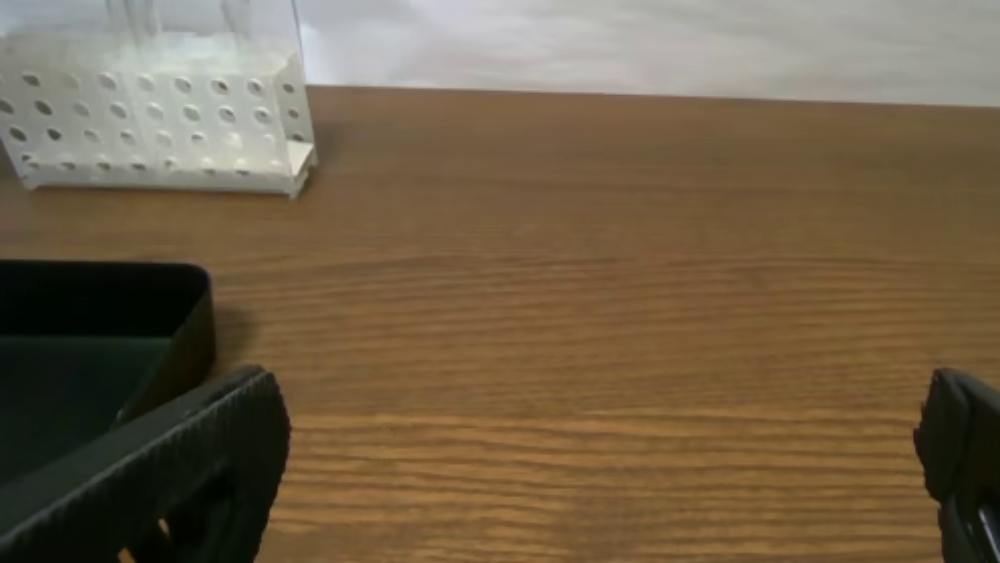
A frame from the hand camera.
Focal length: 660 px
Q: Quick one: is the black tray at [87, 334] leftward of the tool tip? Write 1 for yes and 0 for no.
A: 1
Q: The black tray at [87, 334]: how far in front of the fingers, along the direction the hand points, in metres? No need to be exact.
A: 0.18 metres
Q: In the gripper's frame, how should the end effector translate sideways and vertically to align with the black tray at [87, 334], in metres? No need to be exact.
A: left 0.26 metres; down 0.14 metres
